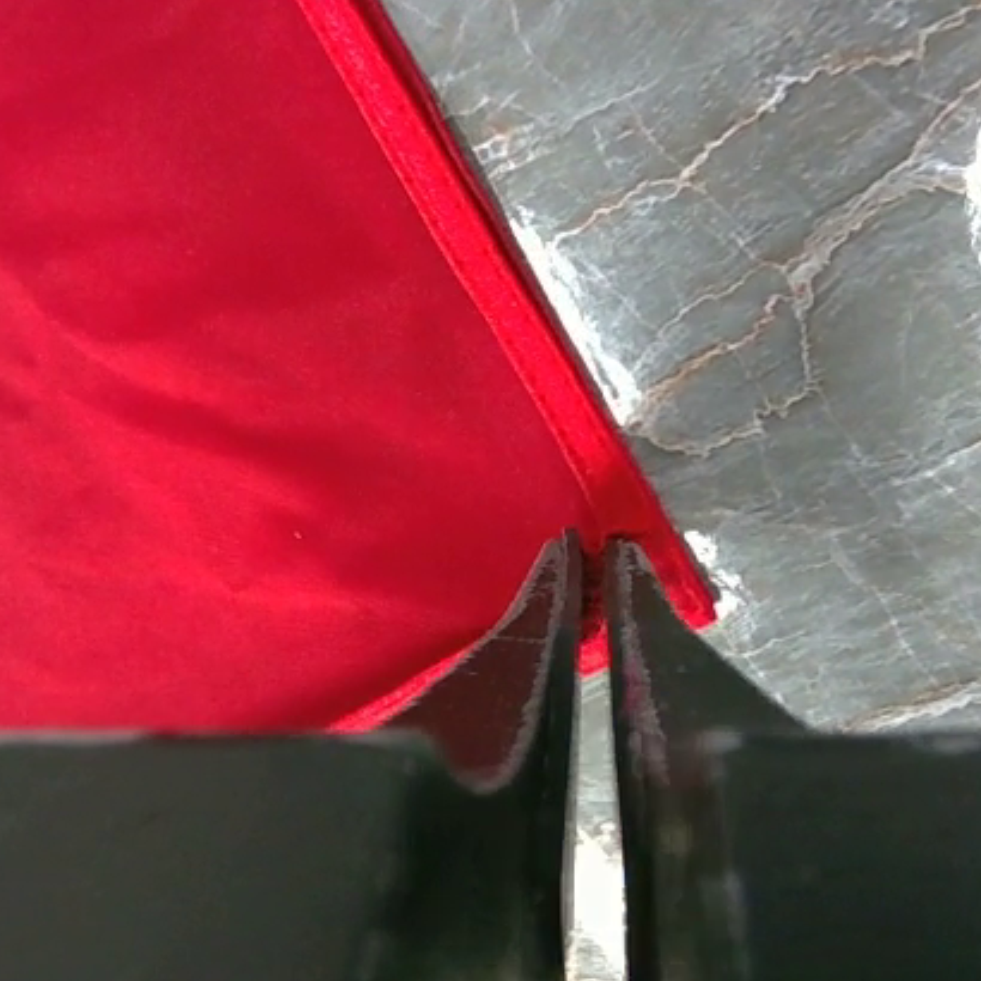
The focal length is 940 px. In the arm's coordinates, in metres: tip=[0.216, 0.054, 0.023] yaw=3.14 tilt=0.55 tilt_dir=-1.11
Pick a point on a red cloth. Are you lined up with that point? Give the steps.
Red cloth: pixel (226, 427)
Where the gripper would land: (615, 527)
Error right in the picture ≈ -0.073 m
Error up in the picture ≈ 0.012 m
Picture right, in the arm's axes = (cos(yaw), sin(yaw)) = (cos(3.14), sin(3.14)) = (-1.000, 0.002)
Picture up, in the arm's axes = (-sin(yaw), cos(yaw)) = (-0.002, -1.000)
Move = error right × picture right + error up × picture up = -0.073 × (-1.000, 0.002) + 0.012 × (-0.002, -1.000) = (0.073, -0.012) m
New position = tip + move = (0.216, 0.054) + (0.073, -0.012) = (0.289, 0.042) m
Distance to move = √(0.073² + (-0.012)²) = 0.074 m
Lined up (within 0.02 m)? 0.074 ≥ 0.02, so no
